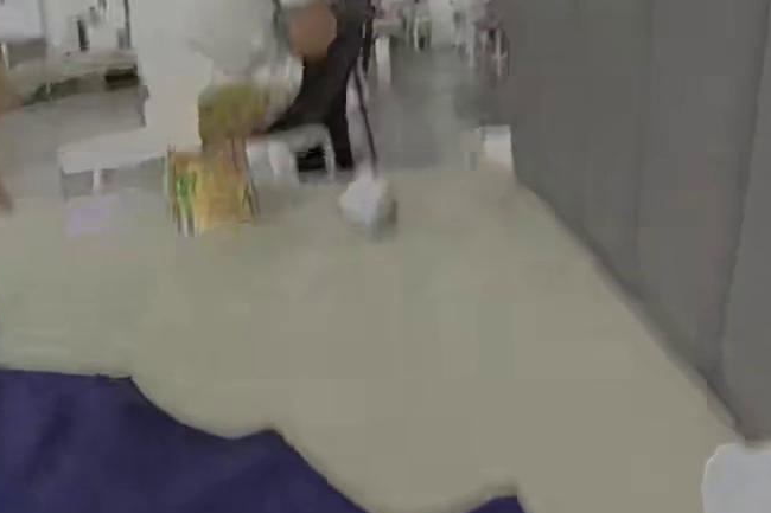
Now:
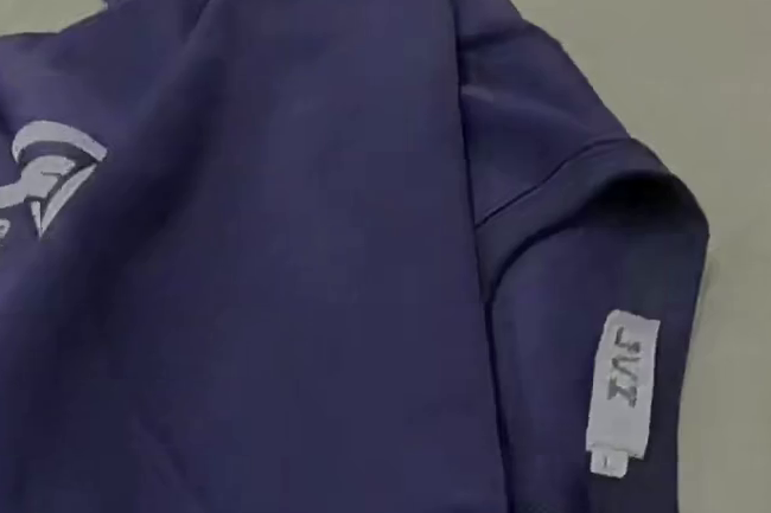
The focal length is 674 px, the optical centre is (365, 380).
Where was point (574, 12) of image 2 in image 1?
[353, 408]
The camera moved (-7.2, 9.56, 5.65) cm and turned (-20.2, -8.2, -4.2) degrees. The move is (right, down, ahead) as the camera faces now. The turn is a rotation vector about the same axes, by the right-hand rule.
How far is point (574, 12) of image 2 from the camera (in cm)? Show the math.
In image 1: (353, 408)
Lens distortion: too large to triangulate
Depth by eye ≈ 37.5 cm
